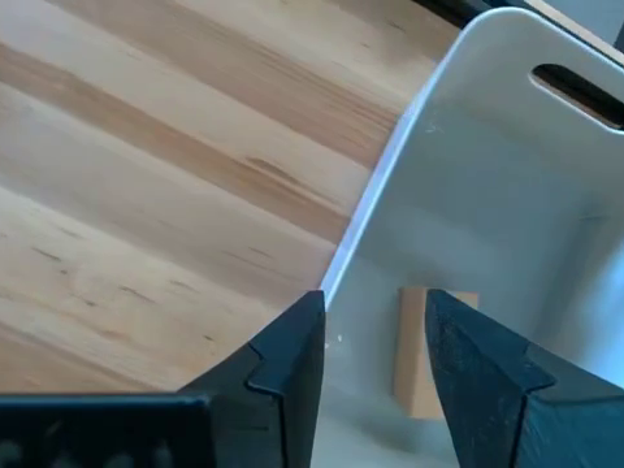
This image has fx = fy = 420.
The z-distance from the camera to the white tray at column 540, row 195 is 24 cm.
Seen from the camera, the spot at column 40, row 271 lies at a depth of 21 cm.
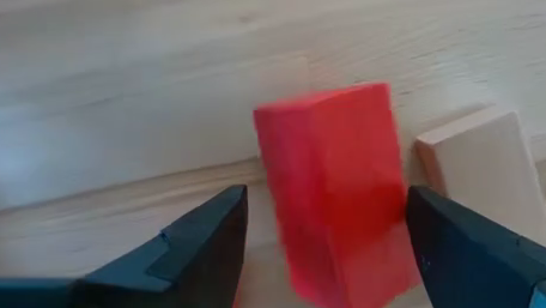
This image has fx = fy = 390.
The z-distance from the camera to the plain wood block at column 485, row 177 is 12 cm.
Seen from the camera, the spot at column 443, row 163 lies at a depth of 12 cm.
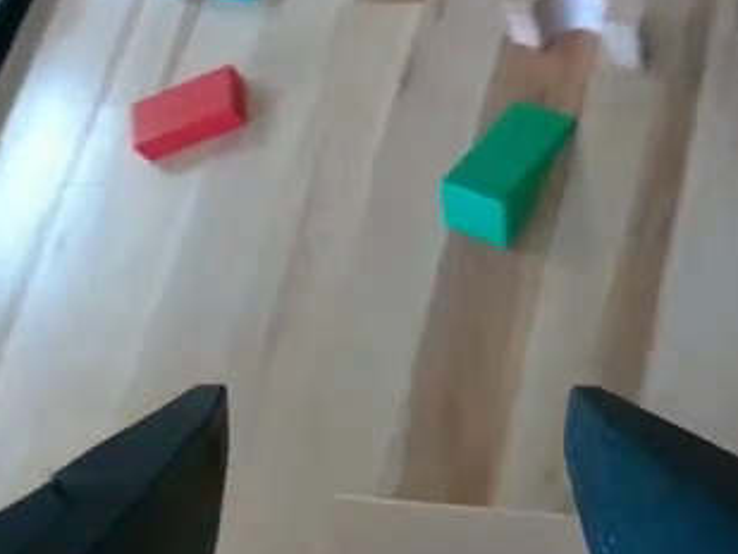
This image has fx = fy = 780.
The z-distance from the camera to the green block at column 505, row 170 is 32 cm.
Seen from the camera, the spot at column 187, row 378 lies at a depth of 35 cm.
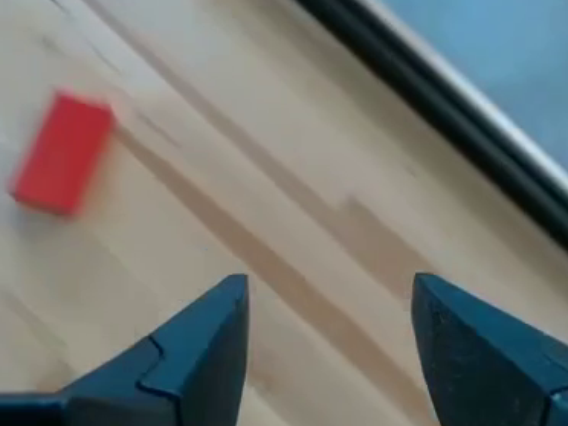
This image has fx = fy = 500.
The z-distance from the camera to the red block at column 63, row 154 is 25 cm.
Seen from the camera, the spot at column 119, row 194 lies at a depth of 27 cm.
